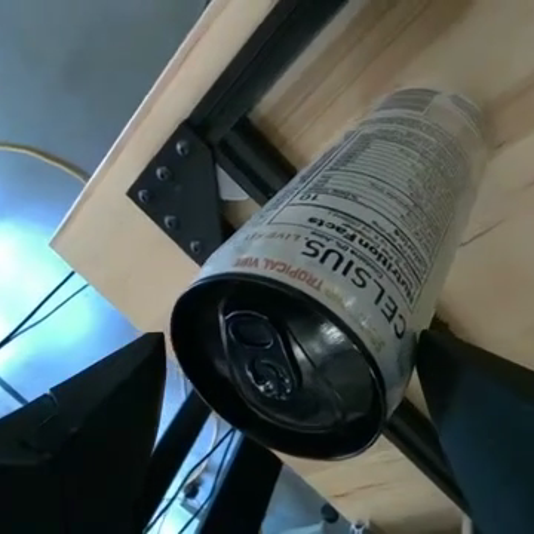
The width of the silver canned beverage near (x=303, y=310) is 4.8 centimeters.
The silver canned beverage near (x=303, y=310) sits 9.4 centimeters from the camera.
